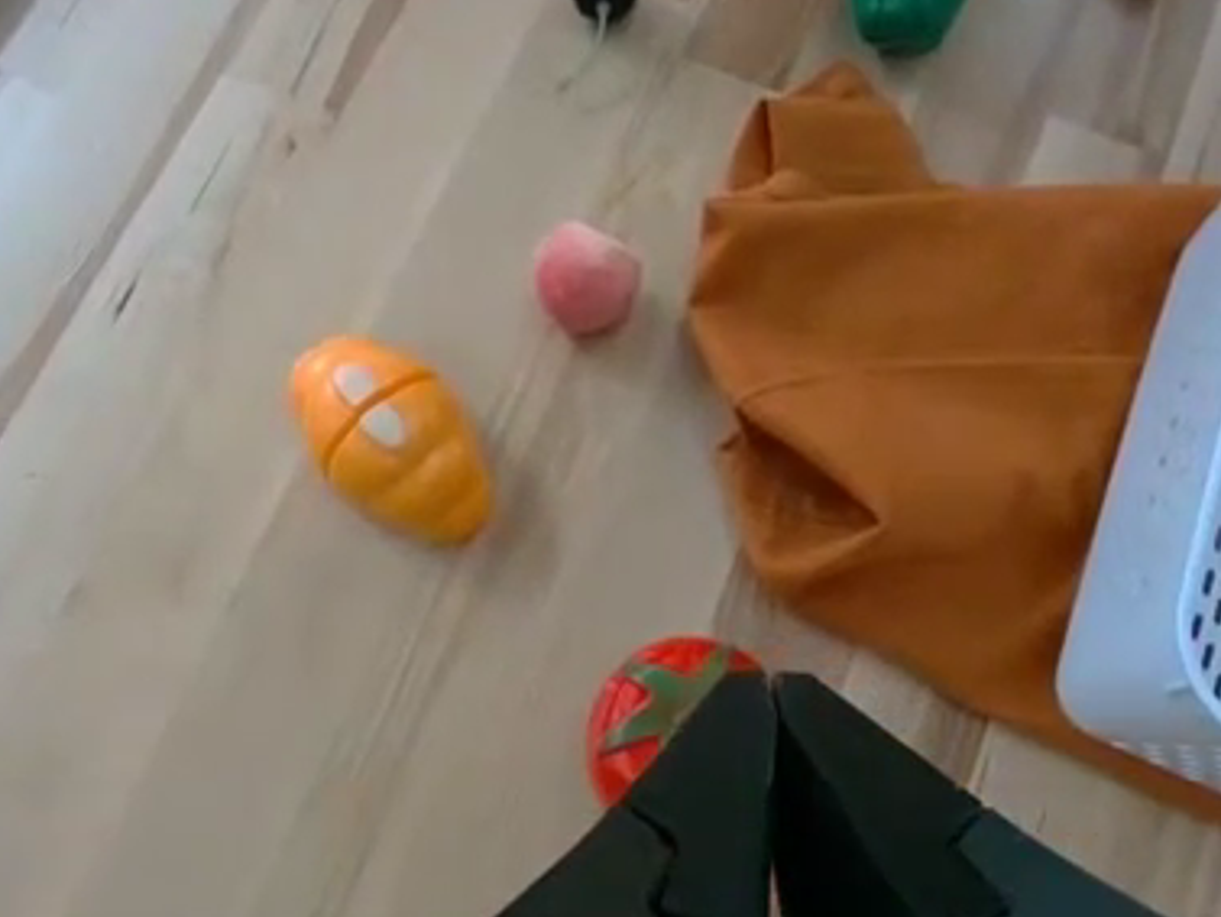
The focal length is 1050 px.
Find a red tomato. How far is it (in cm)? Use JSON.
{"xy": [665, 678], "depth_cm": 26.6}
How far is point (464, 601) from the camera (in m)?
0.312
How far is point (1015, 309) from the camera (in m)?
0.330
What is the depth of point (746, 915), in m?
0.061
